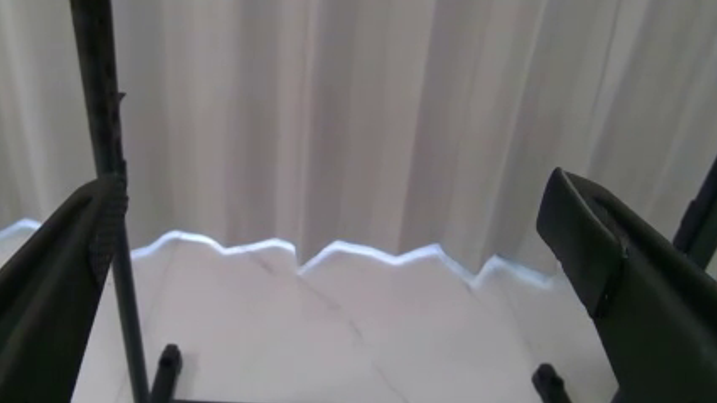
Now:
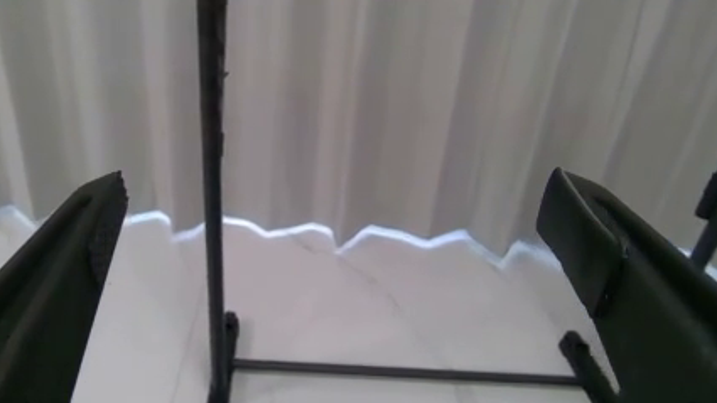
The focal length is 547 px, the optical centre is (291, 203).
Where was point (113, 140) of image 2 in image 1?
[57, 152]
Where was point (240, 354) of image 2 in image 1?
[179, 395]
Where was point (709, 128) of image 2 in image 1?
[701, 138]
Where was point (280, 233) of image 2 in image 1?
[239, 250]
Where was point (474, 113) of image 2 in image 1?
[443, 123]
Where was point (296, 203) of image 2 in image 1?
[254, 217]
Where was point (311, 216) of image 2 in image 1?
[273, 231]
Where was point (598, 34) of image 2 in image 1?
[575, 36]
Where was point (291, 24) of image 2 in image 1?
[238, 28]
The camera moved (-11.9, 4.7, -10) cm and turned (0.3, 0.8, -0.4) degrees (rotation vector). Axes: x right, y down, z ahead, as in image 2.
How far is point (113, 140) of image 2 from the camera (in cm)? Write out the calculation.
Match in image 1: (57, 152)
Lens distortion: small
Without the rotation = (57, 152) rotated by (-0.3, -0.8, 0.4) degrees = (48, 153)
Disparity in x = 48 - 113 = -65 px
Pixels from centre = 48 - 291 = -243 px
Depth = (focal length × move right - pixels from centre × move ahead) / disparity = (547 × (-11.9) - (-243) × (-10)) / (-65) = (-6509.3 - 2430) / (-65) = -8939.3 / (-65) = 137.5 cm
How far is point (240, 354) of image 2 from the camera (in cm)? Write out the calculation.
Match in image 1: (179, 395)
Lens distortion: small
Without the rotation = (179, 395) rotated by (-0.3, -0.8, 0.4) degrees = (169, 398)
Disparity in x = 169 - 240 = -71 px
Pixels from centre = 169 - 291 = -122 px
Depth = (focal length × move right - pixels from centre × move ahead) / disparity = (547 × (-11.9) - (-122) × (-10)) / (-71) = (-6509.3 - 1220) / (-71) = -7729.3 / (-71) = 108.9 cm
